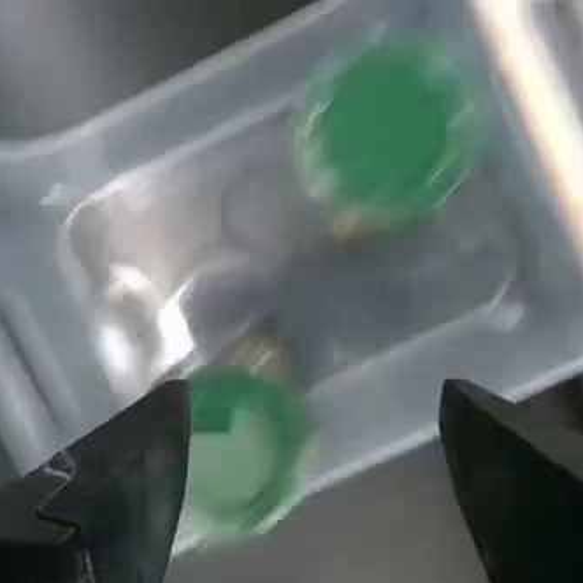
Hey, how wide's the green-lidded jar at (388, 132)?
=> I'd put it at 45 millimetres.
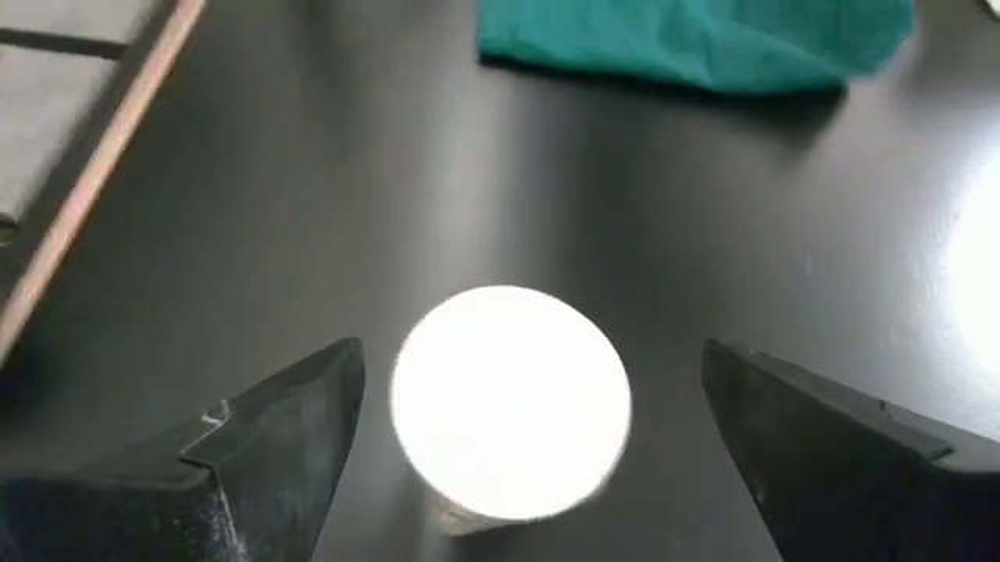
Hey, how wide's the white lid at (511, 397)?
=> I'd put it at 46 millimetres.
